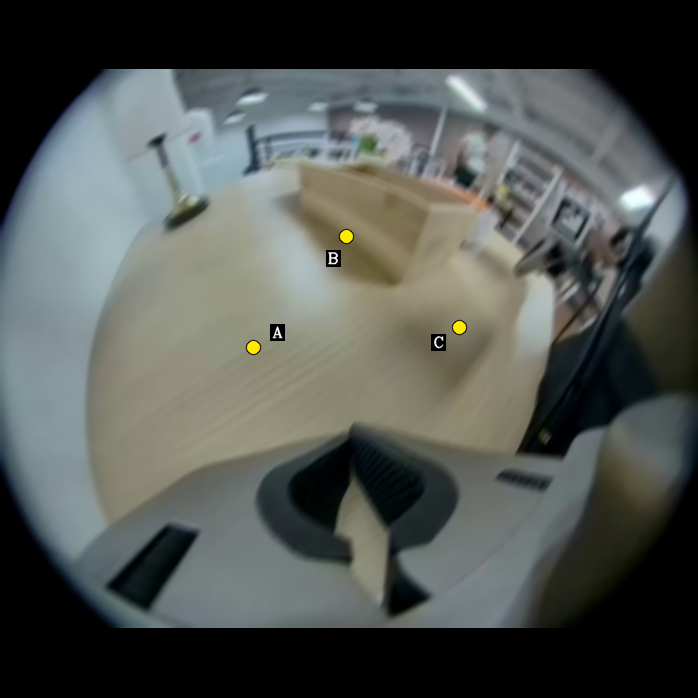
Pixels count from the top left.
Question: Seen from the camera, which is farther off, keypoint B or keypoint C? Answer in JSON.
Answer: {"value": "keypoint B"}

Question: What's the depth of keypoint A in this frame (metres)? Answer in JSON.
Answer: {"value_m": 0.129}

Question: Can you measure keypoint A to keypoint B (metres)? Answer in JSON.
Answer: {"value_m": 0.173}

